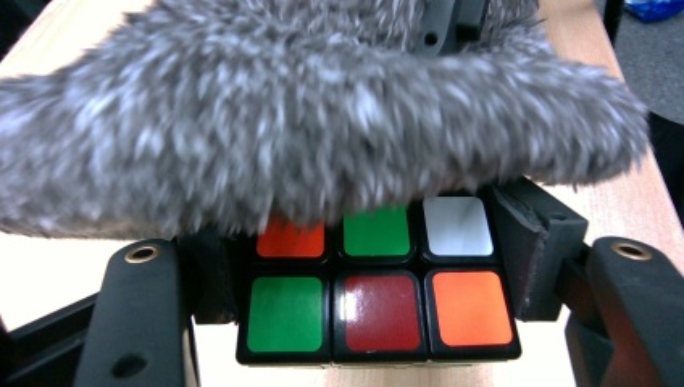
What's the depth of the surface at x=207, y=126 in this frame, in cm?
7.4
Find the difference in distance from the camera, the surface at x=65, y=36 versus the surface at x=489, y=218. [cm]
32.0
Give me the range from the camera to the surface at x=626, y=178. [cm]
17.5
